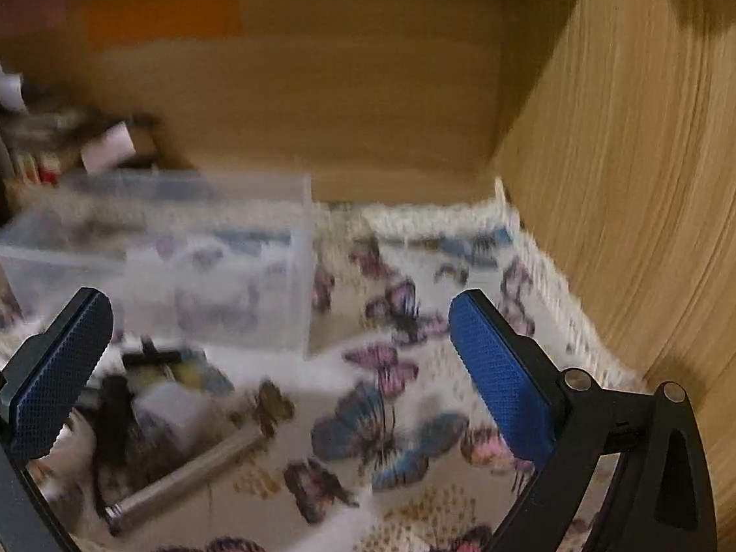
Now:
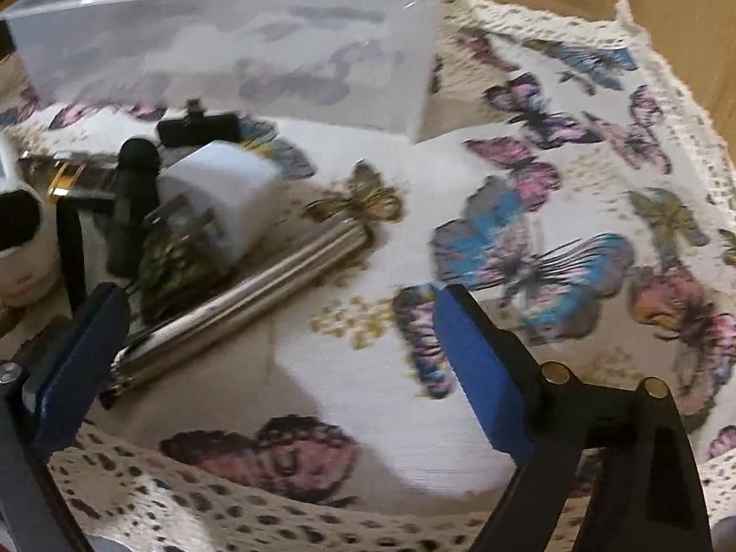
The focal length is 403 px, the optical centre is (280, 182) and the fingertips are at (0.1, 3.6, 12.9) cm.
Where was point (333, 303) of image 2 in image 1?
[248, 474]
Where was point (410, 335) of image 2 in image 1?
[296, 491]
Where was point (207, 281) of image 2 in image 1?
[169, 465]
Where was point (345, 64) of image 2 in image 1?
[256, 295]
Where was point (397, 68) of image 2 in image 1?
[293, 297]
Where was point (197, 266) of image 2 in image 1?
[162, 455]
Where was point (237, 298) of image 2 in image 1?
[188, 471]
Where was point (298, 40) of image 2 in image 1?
[221, 271]
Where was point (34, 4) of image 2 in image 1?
[16, 243]
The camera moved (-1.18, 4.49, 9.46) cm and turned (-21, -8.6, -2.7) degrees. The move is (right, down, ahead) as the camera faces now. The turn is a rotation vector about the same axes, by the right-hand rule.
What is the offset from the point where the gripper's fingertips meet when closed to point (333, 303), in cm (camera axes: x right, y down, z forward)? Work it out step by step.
Match in image 1: (248, 474)
Lens distortion: too large to triangulate
Depth by eye ~ 13.7 cm
Right of the camera ~ 1.9 cm
Down from the camera ~ 4.3 cm
Offset = (right, down, depth) - fingertips = (1.9, 4.3, 13.7) - (0.1, 3.6, 12.9) = (1.8, 0.7, 0.8) cm
Between the fingers? maybe
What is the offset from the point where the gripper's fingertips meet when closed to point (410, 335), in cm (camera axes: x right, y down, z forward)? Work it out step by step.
Match in image 1: (296, 491)
Lens distortion: too large to triangulate
Depth by eye ~ 12.6 cm
Right of the camera ~ 4.5 cm
Down from the camera ~ 5.2 cm
Offset = (right, down, depth) - fingertips = (4.5, 5.2, 12.6) - (0.1, 3.6, 12.9) = (4.4, 1.6, -0.3) cm
Between the fingers? maybe
